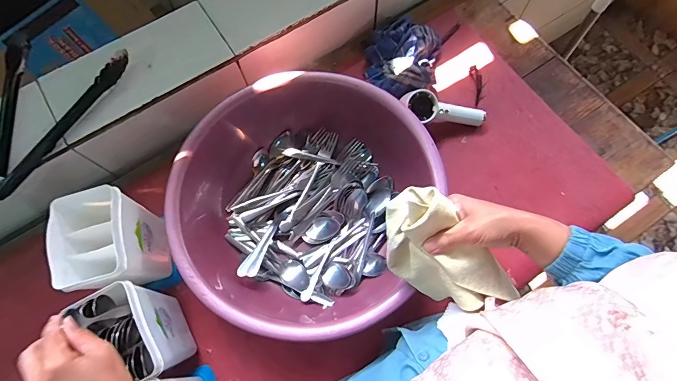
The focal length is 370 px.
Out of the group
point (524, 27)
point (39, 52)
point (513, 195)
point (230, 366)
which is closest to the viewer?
point (230, 366)

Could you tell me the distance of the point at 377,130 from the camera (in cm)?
71.5

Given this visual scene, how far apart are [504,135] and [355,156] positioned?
11.30 inches

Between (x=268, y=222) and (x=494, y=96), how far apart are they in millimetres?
482

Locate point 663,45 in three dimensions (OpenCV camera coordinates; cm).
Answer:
(150.7, -67.4, 172.8)

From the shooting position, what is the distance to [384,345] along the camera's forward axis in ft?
1.829

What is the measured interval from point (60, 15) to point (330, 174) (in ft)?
3.536

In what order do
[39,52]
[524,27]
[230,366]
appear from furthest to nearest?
[39,52] → [524,27] → [230,366]

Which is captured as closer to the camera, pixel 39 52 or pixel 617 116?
pixel 617 116

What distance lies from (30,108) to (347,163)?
52.8cm

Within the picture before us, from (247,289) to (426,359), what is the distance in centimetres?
29.9

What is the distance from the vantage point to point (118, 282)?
1.515ft

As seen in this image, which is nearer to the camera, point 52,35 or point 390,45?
point 390,45

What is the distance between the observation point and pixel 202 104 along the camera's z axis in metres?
0.702

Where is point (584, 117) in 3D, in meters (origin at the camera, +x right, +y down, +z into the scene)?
(0.472, -0.139, 0.715)

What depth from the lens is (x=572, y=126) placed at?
707mm

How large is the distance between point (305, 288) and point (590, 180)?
538 mm

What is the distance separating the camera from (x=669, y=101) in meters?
1.678

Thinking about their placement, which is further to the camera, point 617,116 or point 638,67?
point 638,67

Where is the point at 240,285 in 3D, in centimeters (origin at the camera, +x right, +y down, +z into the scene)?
(-15.1, 14.7, 57.5)

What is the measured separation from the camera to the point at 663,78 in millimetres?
1713

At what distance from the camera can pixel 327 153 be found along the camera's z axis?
0.664 m

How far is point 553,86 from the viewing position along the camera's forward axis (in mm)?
730
